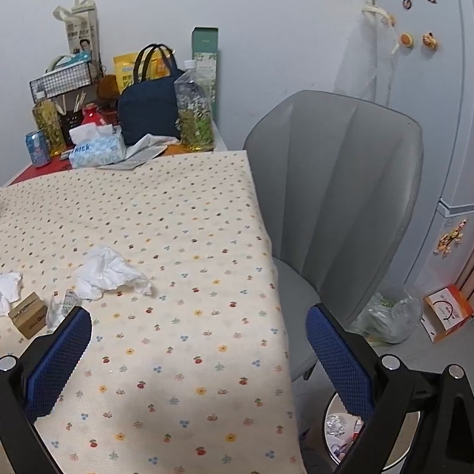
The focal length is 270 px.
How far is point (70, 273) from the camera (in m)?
0.338
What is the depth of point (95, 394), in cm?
20.2
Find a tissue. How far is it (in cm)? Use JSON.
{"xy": [105, 269], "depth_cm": 29.4}
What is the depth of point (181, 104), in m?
0.607
